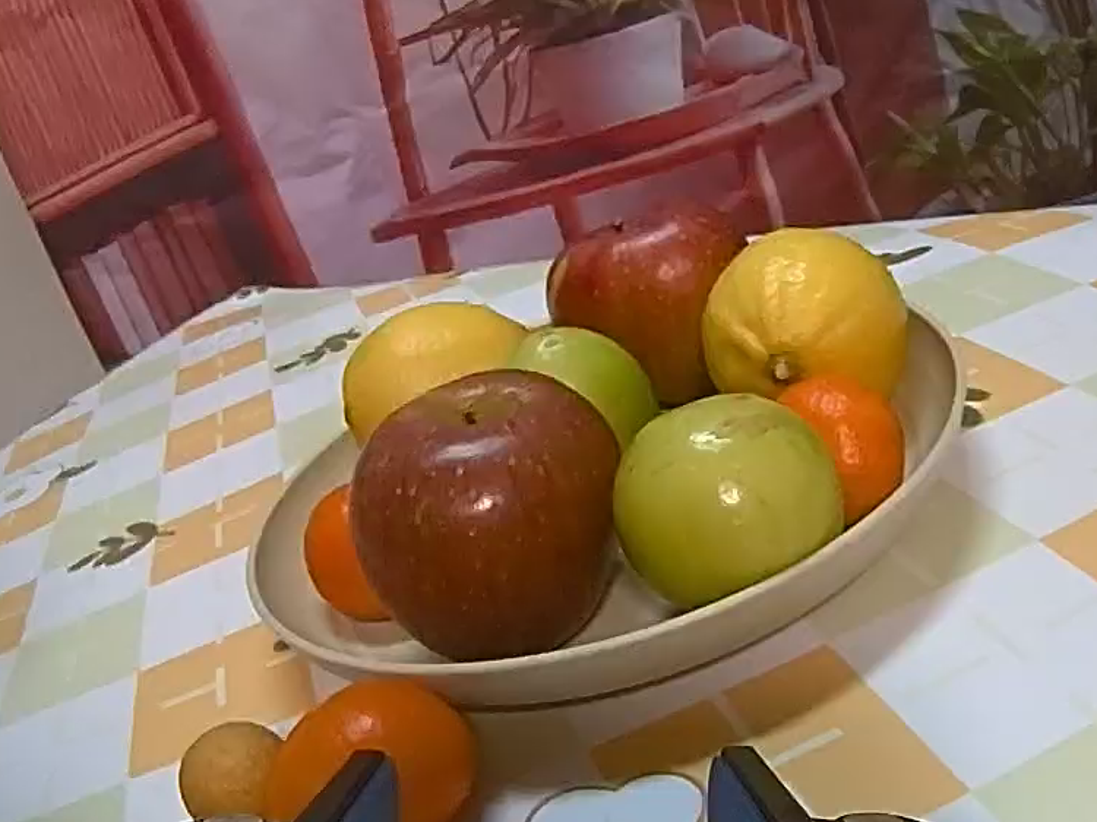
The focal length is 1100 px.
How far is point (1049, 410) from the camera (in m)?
0.274
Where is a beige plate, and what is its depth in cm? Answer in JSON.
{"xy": [638, 639], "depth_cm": 20.3}
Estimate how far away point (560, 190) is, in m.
0.949
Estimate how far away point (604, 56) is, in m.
0.904
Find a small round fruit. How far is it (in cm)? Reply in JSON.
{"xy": [727, 487], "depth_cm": 20.6}
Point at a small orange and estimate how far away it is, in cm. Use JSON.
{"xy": [849, 414], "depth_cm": 23.7}
